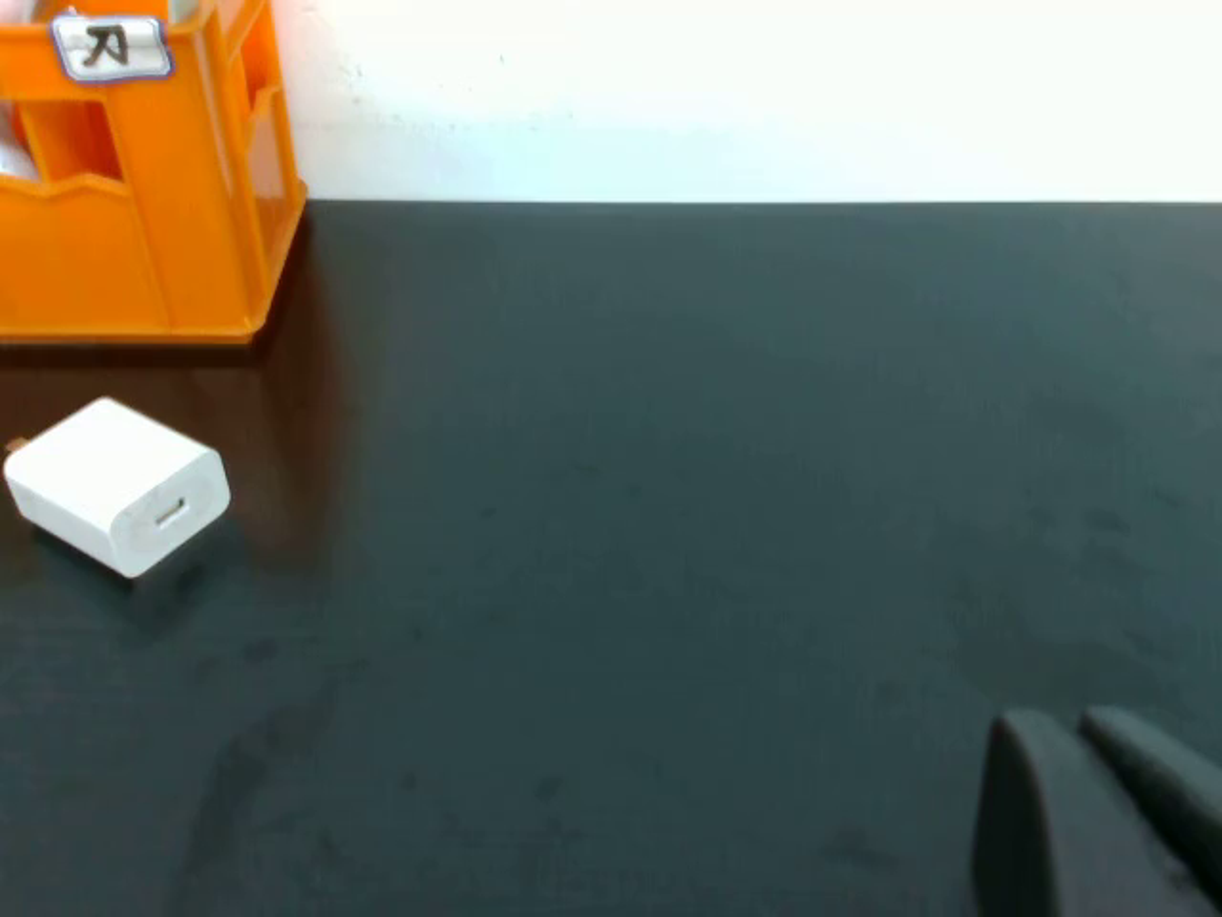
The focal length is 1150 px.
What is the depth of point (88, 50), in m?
0.397
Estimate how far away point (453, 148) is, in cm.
56.7
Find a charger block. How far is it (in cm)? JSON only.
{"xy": [111, 482], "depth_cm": 37.7}
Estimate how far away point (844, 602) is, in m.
0.382
